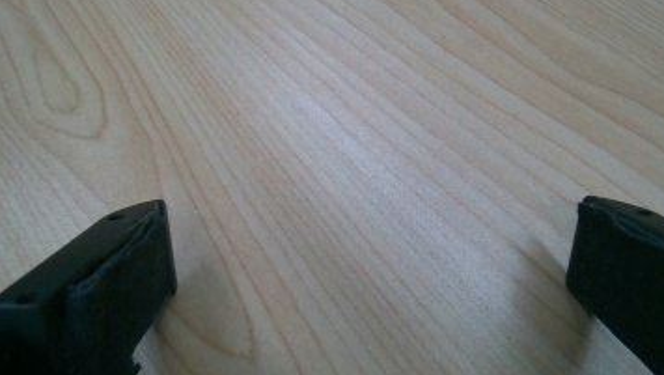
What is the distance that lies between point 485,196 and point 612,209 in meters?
0.036

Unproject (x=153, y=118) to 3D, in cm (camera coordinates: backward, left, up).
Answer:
(-11.9, 5.2, 2.0)

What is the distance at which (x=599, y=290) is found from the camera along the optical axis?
3.05 inches

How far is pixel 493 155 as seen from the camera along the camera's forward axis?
0.114m

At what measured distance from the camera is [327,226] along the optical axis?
0.344ft

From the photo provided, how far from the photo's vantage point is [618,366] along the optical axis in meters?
0.091

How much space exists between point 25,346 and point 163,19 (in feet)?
0.383

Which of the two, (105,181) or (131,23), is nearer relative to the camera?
(105,181)

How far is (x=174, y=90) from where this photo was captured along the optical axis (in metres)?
0.123

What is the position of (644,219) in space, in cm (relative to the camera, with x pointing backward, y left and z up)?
(-7.1, -5.5, -0.6)

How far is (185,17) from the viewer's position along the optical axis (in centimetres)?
13.7

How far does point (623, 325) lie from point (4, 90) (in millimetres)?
170

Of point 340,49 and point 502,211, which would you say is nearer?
point 502,211

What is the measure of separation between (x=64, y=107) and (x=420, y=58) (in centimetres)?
11.0

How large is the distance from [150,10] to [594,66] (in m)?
0.149

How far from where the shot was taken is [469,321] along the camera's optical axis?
0.311 feet

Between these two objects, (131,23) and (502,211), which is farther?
(131,23)

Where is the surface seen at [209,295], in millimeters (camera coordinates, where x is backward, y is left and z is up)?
(-97, 29, -26)

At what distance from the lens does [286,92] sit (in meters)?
0.123

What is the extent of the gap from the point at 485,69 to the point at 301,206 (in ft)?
0.241

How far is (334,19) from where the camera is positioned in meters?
0.137
